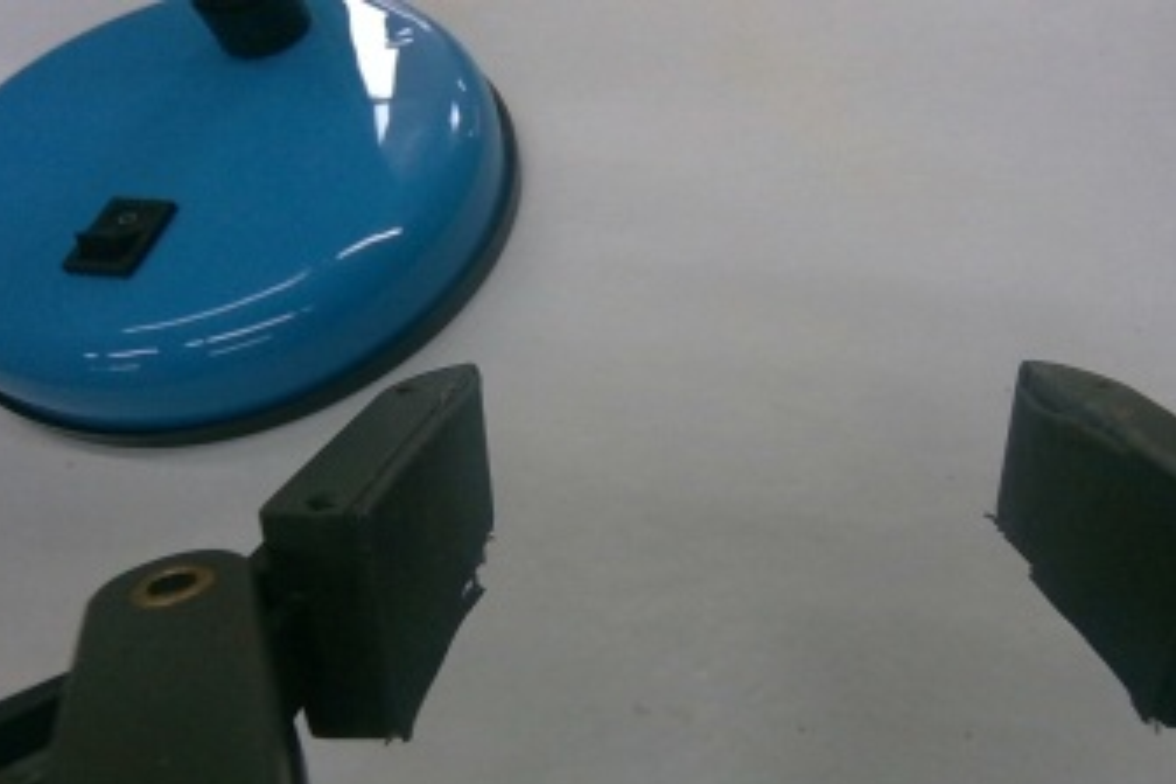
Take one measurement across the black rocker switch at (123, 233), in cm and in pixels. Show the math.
Real size ≈ 2.1 cm
Edges: (87, 274), (152, 201)
Apparent size = √((152 − 87)² + (274 − 201)²) = 98 px
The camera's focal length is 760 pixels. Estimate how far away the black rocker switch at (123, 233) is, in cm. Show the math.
Depth = focal length × real size / apparent size = 760 × 2.1 / 98 = 16.3 cm
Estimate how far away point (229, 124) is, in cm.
17.9
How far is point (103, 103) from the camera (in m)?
0.184
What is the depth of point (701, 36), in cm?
23.0
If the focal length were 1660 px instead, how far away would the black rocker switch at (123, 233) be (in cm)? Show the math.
Depth = focal length × real size / apparent size = 1660 × 2.1 / 98 = 35.6 cm
